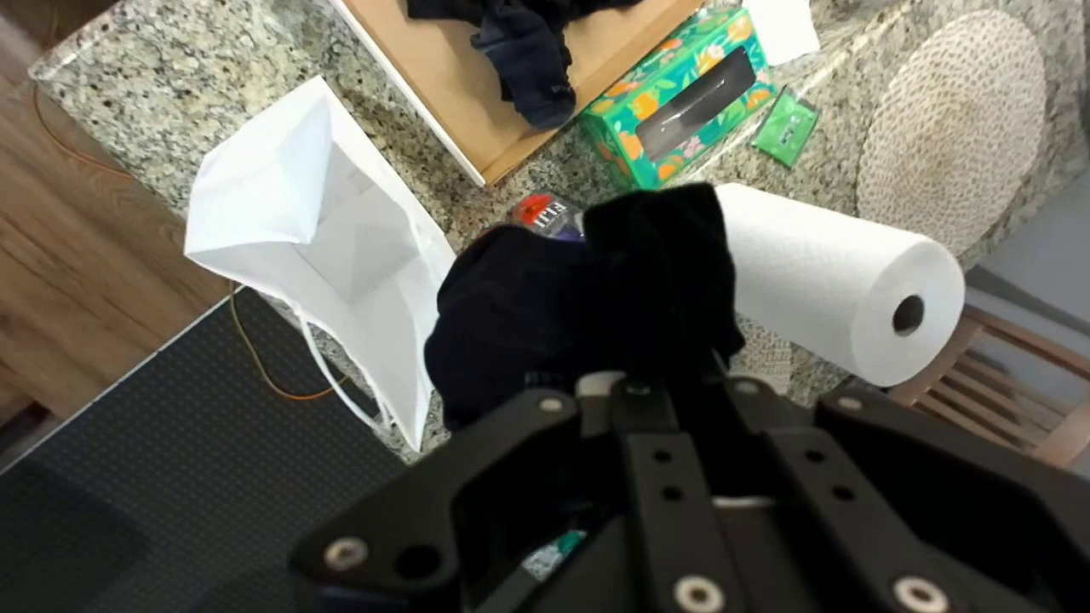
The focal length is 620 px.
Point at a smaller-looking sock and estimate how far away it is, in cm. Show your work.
Pixel: (516, 43)
Edge pixels: (501, 80), (560, 45)
Size in the image = sqrt((560 - 501)^2 + (80 - 45)^2) = 69 px
Physical size ≈ 7.6 cm
Distance = focal length * physical size / size in the image = 620 * 7.6 / 69 = 68.3 cm
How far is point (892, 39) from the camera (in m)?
0.81
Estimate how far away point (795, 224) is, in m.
0.65
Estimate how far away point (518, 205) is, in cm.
80.9
